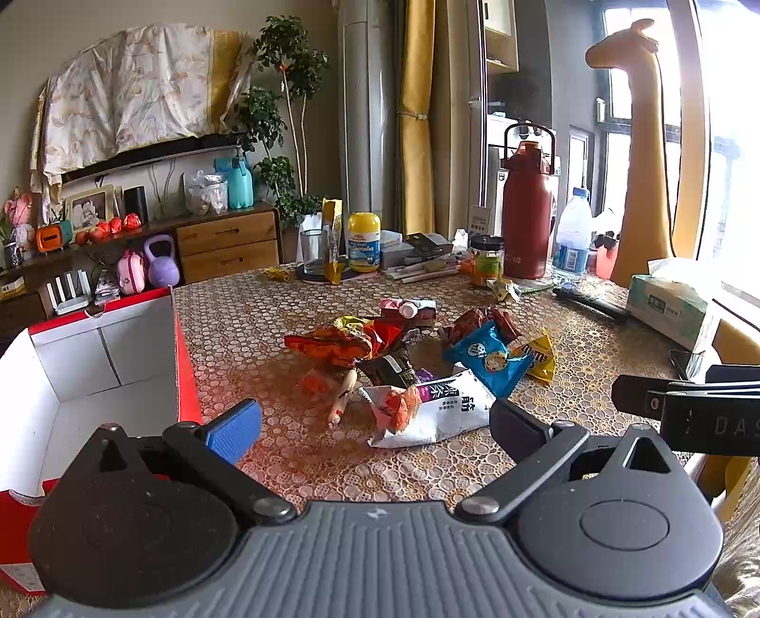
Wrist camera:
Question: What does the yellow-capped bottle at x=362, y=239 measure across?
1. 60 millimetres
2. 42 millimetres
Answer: 1. 60 millimetres

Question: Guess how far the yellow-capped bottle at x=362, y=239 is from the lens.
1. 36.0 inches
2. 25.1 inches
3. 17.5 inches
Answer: 2. 25.1 inches

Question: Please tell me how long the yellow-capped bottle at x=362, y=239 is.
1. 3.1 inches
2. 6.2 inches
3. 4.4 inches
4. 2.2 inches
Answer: 3. 4.4 inches

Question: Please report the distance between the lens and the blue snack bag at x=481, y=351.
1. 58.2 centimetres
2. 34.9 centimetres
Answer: 2. 34.9 centimetres

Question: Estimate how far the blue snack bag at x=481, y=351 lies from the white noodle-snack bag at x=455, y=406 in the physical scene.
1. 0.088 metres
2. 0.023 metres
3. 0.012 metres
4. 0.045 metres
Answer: 1. 0.088 metres

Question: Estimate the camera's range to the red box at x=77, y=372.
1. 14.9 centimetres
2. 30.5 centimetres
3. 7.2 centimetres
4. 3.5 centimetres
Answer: 2. 30.5 centimetres

